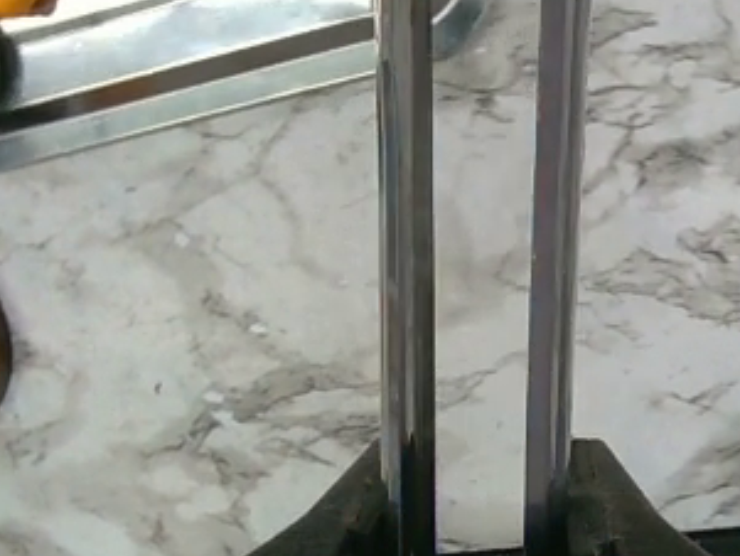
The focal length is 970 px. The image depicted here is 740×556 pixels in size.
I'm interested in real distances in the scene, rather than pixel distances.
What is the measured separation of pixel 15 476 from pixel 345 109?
0.227 m

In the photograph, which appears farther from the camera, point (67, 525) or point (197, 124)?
point (67, 525)

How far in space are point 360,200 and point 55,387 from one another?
16.0cm

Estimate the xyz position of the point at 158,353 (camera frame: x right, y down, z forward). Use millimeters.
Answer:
(-86, 32, 419)

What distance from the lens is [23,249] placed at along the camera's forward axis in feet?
1.379

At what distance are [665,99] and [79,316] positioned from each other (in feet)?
0.826

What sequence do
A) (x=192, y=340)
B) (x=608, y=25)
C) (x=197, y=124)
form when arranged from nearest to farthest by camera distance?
1. (x=608, y=25)
2. (x=197, y=124)
3. (x=192, y=340)

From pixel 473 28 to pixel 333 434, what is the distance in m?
0.175

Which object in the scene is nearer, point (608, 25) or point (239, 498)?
point (608, 25)

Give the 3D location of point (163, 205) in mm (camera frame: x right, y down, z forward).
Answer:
(-79, -28, 400)

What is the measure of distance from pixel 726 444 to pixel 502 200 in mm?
134

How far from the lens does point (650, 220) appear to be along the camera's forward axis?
355 millimetres

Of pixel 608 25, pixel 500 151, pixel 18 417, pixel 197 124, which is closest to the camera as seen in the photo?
pixel 608 25

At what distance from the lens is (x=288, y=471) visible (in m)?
0.422

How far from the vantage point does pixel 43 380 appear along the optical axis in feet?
1.432

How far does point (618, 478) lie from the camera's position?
0.116 metres

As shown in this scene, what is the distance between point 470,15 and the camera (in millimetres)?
344

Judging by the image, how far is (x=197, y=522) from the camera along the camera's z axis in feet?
1.444

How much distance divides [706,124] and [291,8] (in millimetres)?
156

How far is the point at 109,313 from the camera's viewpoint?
41.9 centimetres

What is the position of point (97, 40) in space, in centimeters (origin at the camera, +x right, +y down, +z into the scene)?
(-10.0, -8.8, 38.7)

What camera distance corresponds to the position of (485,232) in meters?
0.372

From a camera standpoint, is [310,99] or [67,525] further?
[67,525]
